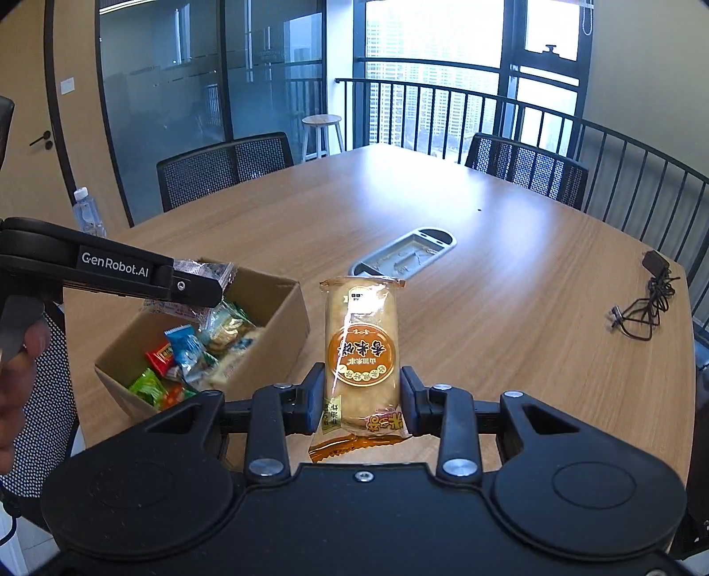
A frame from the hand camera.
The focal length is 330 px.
estimated depth of the spot at pixel (277, 21) (feet): 5.6
estimated depth of the spot at pixel (477, 236) (feet): 2.2
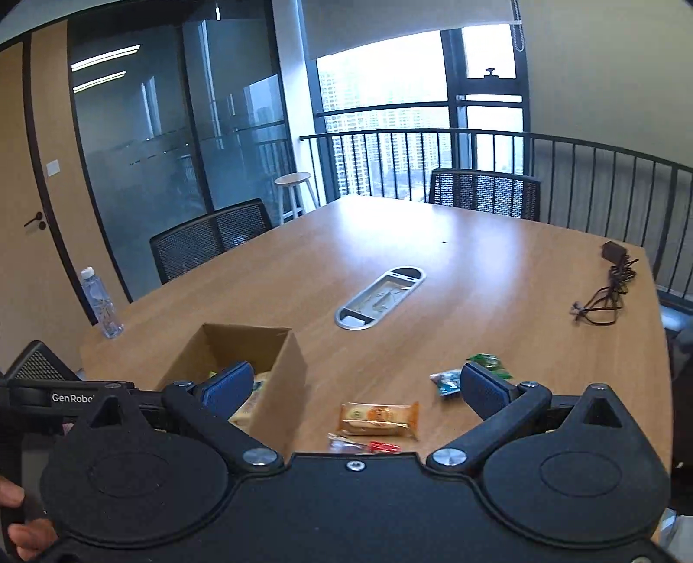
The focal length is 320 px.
estimated depth of the spot at pixel (514, 220) (feet): 3.1
estimated depth of the spot at pixel (192, 171) (feet): 6.6
